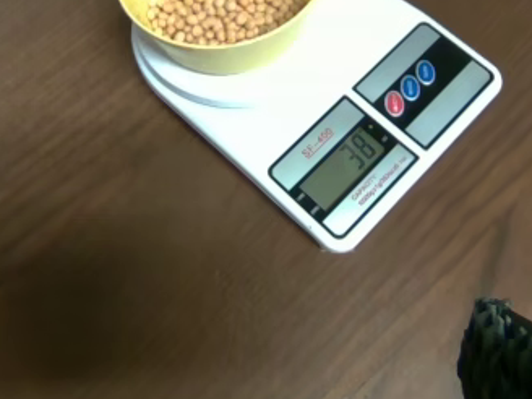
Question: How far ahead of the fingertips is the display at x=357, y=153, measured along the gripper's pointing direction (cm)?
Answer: 19.6 centimetres

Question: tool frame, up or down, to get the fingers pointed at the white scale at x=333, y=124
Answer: down

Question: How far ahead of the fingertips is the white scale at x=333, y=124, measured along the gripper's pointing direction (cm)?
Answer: 20.9 centimetres

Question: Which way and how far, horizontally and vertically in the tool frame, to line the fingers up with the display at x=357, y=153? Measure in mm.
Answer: 78 millimetres to the right / 59 millimetres down

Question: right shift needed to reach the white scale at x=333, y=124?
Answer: yes

